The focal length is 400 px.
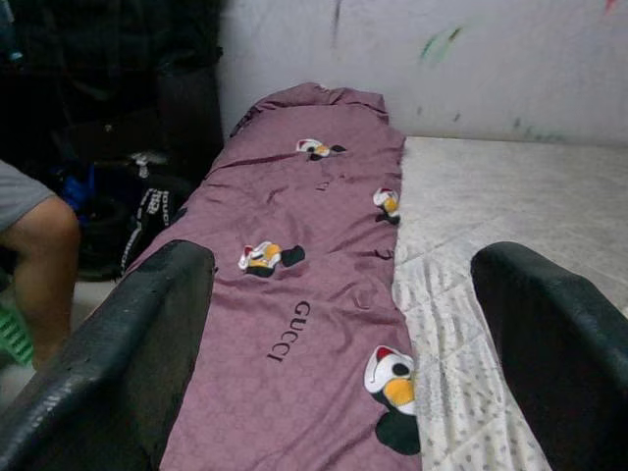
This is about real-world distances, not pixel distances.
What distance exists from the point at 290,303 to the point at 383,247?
22.1 cm

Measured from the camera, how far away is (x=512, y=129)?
49.85 inches

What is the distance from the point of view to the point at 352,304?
0.583 meters

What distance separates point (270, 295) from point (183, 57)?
27.05 inches

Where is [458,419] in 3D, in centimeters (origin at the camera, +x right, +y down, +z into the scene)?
(17.1, 22.2, 47.4)

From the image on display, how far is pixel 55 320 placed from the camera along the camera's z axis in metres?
0.903

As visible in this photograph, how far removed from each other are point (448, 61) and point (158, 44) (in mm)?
820

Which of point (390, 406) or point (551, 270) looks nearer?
point (551, 270)

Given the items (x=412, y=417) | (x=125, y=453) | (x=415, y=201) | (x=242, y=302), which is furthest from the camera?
(x=415, y=201)

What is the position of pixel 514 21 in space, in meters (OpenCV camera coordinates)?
(0.565, -0.598, 1.122)

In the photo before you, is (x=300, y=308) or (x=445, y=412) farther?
(x=300, y=308)

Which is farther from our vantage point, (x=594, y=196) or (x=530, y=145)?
(x=530, y=145)

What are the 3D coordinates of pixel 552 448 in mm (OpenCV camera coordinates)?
(43, 39, 73)

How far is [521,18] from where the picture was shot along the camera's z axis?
1.117 m

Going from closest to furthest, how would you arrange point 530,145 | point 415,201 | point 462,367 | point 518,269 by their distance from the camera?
point 518,269
point 462,367
point 415,201
point 530,145

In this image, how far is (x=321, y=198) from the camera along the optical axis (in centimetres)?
87.0

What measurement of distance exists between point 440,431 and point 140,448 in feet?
1.562

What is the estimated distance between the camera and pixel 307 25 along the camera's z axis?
121.0cm

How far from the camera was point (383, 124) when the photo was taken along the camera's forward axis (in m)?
1.167

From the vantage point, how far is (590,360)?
0.062 metres

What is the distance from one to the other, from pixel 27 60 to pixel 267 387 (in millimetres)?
1026

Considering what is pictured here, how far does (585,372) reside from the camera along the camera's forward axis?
64 millimetres

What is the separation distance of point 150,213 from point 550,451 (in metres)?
1.156
